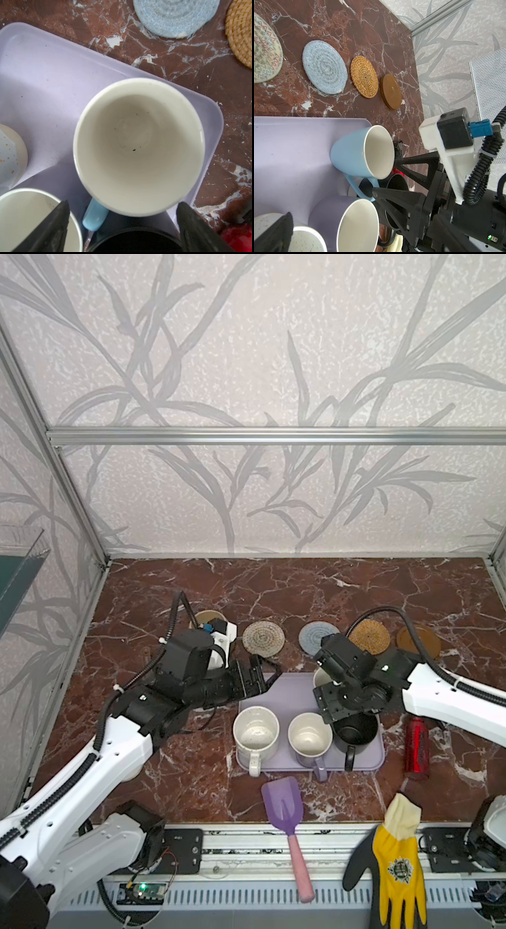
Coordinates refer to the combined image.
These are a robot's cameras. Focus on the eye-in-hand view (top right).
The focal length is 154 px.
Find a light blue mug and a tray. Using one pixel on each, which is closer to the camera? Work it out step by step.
Light blue mug: at (351, 151), depth: about 24.7 cm
Tray: at (262, 154), depth: about 22.1 cm
Comparison: 22.1 < 24.7
Closer to the camera: tray
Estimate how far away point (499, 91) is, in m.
0.56
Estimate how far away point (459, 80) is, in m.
0.66
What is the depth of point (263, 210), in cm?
21.5
